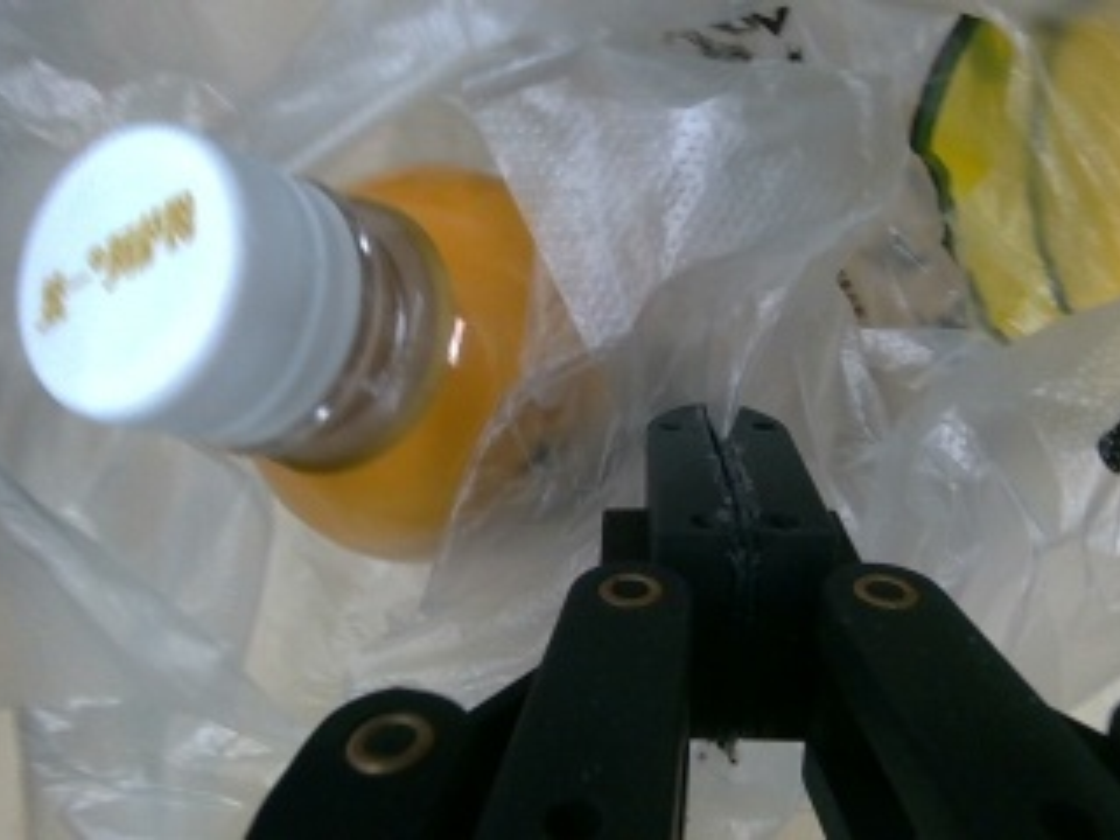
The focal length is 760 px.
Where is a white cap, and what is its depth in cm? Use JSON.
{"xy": [187, 288], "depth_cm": 6.8}
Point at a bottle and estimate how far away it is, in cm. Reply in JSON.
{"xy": [274, 320], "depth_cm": 7.2}
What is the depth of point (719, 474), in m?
0.093
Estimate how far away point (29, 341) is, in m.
0.074
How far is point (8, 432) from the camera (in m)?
0.277
